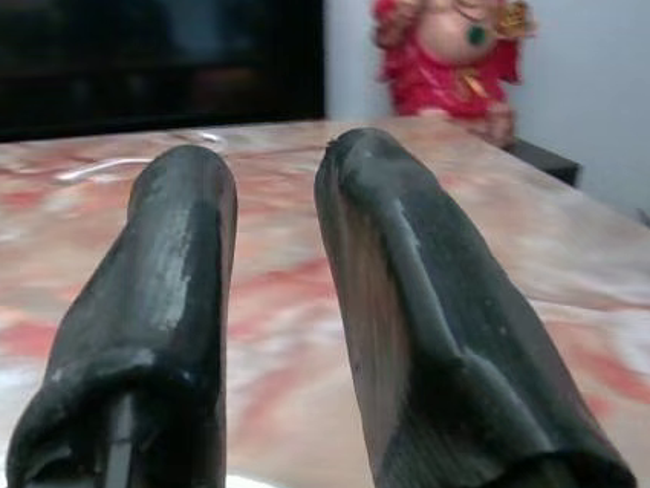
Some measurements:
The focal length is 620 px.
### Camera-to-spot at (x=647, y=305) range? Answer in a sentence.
I'd estimate 16.3 inches.

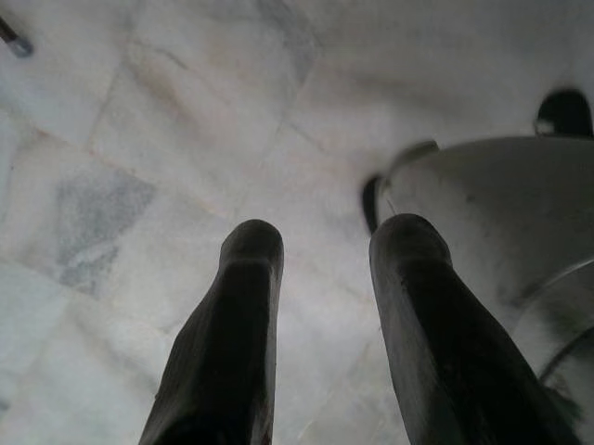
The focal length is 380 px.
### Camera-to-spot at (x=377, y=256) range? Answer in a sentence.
I'd estimate 3.6 inches.

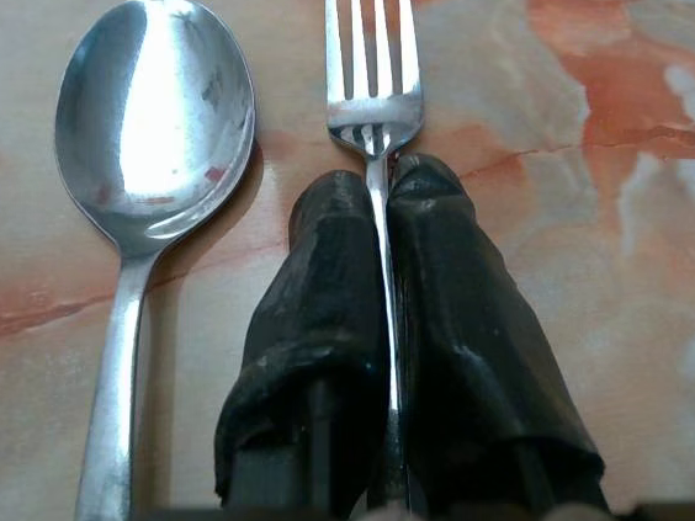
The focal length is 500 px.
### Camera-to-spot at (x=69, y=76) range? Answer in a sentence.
I'd estimate 4.2 inches.

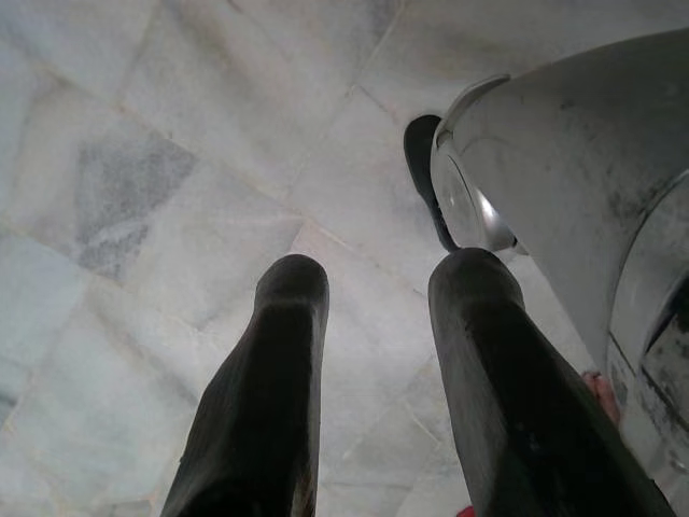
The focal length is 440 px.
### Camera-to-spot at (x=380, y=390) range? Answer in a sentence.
I'd estimate 25.4 inches.

